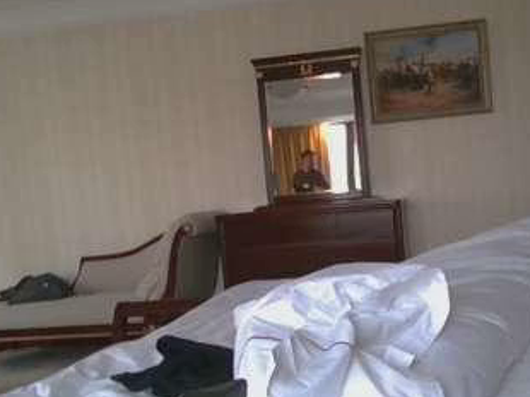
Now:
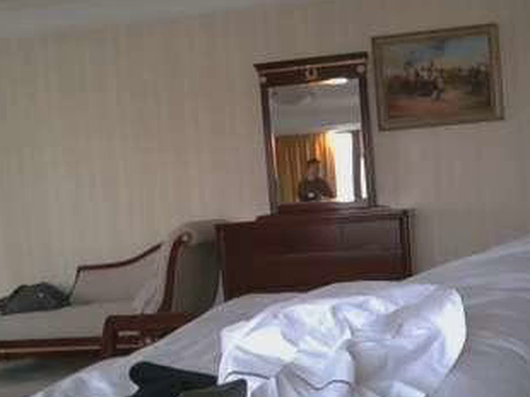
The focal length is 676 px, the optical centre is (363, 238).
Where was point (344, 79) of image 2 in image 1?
[338, 74]
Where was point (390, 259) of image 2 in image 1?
[383, 246]
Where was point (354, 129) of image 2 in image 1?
[348, 121]
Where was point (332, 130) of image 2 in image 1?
[326, 123]
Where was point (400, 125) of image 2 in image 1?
[392, 118]
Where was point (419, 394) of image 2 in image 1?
[409, 356]
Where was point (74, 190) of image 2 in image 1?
[76, 183]
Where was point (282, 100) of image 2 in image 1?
[278, 94]
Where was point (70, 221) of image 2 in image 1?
[73, 213]
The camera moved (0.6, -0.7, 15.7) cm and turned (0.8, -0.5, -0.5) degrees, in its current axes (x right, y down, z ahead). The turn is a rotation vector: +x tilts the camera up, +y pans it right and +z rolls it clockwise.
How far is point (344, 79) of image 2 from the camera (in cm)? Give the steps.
Same point in image 1: (338, 74)
Lens distortion: small
With the camera's turn undone = (338, 74) rotated by (-0.8, 0.5, 0.5) degrees = (345, 84)
Parallax in y = 84 - 79 = 5 px, too small to triangulate
Depth ≈ 431.3 cm
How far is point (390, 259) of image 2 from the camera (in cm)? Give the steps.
Same point in image 1: (383, 246)
Lens distortion: small
With the camera's turn undone = (383, 246) rotated by (-0.8, 0.5, 0.5) degrees = (389, 256)
Parallax in y = 256 - 259 = -3 px, too small to triangulate
Depth ≈ 392.8 cm
